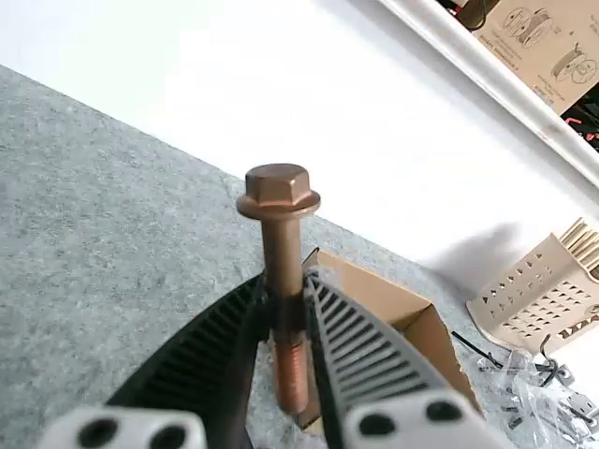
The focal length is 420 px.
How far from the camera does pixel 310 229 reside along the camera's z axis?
1.600 feet

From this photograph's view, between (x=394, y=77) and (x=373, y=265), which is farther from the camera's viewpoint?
(x=373, y=265)

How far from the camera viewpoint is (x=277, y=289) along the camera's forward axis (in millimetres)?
115

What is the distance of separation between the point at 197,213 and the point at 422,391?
0.321 meters

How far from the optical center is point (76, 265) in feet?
0.855

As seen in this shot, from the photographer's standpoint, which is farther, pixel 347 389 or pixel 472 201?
pixel 472 201

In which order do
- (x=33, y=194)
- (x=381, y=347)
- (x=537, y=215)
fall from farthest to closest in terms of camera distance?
(x=537, y=215), (x=33, y=194), (x=381, y=347)

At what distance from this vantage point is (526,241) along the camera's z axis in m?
0.607

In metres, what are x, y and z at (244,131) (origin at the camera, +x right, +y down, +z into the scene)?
(-0.058, -0.097, 0.439)

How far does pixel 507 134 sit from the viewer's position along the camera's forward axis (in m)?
0.491

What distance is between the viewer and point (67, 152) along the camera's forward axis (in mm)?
329

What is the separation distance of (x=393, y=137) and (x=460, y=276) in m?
0.273

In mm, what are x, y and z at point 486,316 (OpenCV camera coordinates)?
(247, 122, 564)

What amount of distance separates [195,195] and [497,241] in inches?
17.00

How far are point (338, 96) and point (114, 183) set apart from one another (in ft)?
0.763

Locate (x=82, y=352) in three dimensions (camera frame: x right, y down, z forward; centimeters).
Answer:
(-11.5, 6.7, 22.4)

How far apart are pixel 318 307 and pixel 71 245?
0.713 feet

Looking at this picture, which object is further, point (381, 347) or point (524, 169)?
point (524, 169)

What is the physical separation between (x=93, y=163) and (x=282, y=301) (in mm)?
282

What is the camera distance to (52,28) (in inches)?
13.45

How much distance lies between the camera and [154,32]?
1.187ft

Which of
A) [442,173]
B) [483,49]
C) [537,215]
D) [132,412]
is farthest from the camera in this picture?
[537,215]

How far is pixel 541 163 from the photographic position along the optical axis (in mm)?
524
